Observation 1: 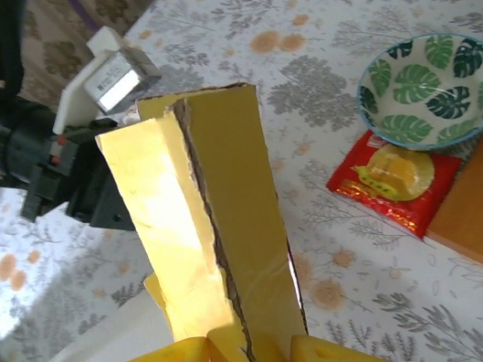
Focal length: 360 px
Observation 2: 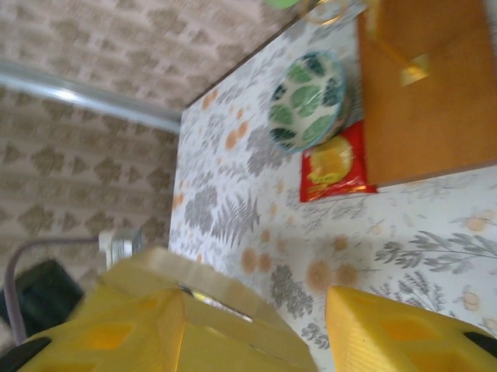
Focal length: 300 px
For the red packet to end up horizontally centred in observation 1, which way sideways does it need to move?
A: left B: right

A

